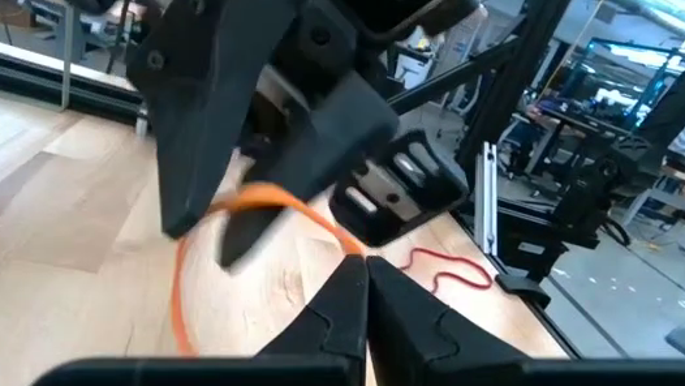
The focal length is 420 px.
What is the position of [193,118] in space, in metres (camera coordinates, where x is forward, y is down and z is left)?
(0.113, -0.020, 0.040)

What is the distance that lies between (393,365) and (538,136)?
4.944 meters

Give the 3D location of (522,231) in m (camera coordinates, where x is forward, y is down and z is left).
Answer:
(0.639, 0.058, -0.270)

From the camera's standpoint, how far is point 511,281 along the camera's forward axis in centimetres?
45.1

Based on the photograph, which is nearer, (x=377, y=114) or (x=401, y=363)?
(x=401, y=363)

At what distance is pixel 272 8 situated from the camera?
12.8cm

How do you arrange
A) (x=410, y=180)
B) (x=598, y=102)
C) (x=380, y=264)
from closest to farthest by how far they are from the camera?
(x=380, y=264)
(x=410, y=180)
(x=598, y=102)

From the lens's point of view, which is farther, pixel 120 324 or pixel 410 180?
pixel 120 324

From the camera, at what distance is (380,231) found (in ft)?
0.670

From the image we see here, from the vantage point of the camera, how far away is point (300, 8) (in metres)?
0.150

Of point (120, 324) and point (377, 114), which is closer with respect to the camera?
point (377, 114)

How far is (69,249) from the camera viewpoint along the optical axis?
265 mm

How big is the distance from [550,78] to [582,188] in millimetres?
4402

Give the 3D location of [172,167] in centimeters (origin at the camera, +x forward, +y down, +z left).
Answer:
(10.8, -0.7, 4.4)

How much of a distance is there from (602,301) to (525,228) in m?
2.419

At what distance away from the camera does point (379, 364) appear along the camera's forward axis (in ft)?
0.282

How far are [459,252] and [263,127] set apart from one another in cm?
36.7

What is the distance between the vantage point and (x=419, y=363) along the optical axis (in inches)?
2.36

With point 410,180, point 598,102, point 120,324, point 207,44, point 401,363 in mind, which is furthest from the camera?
point 598,102

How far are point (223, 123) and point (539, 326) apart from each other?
0.384 m

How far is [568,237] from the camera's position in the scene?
0.672 meters

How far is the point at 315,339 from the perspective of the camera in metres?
0.063

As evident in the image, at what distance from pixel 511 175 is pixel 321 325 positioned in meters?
4.727
